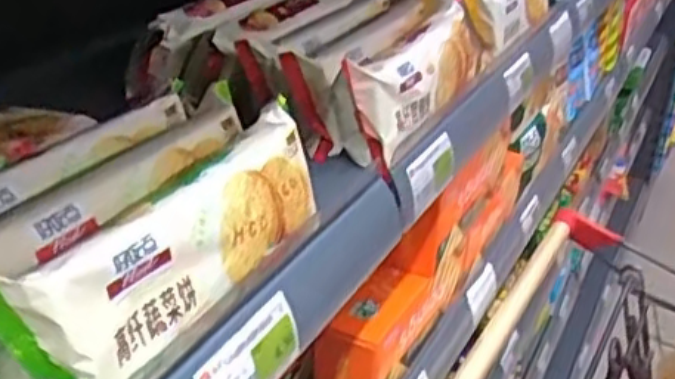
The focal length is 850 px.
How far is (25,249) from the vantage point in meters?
0.363

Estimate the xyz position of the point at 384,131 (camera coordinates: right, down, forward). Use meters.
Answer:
(0.032, -0.039, 0.573)

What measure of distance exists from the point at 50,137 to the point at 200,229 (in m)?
0.176

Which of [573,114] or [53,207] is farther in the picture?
[573,114]

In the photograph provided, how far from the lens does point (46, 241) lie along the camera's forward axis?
1.217 ft

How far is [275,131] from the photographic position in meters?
0.463

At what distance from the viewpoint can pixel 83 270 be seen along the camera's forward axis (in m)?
0.341

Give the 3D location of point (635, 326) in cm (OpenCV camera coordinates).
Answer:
(37.4, 17.2, 104.2)

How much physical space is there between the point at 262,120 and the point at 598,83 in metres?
1.045

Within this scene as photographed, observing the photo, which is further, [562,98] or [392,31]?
[562,98]

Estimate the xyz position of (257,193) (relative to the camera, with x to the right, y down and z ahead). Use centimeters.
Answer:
(-4.0, 0.2, 43.2)

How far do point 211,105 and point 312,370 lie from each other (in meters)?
0.294

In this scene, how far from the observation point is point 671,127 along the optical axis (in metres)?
2.545

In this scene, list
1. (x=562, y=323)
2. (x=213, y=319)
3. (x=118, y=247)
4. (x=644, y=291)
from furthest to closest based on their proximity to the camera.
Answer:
(x=562, y=323)
(x=644, y=291)
(x=213, y=319)
(x=118, y=247)

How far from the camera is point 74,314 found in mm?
333

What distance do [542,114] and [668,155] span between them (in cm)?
166.3

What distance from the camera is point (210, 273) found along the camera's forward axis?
40.0 centimetres

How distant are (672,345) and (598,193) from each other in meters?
0.871

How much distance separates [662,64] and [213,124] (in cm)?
212.2

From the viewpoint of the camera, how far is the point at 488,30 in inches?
29.65

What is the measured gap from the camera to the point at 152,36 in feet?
2.082

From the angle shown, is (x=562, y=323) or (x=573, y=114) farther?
(x=562, y=323)

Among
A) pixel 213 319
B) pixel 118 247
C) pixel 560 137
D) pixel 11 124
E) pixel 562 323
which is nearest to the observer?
pixel 118 247
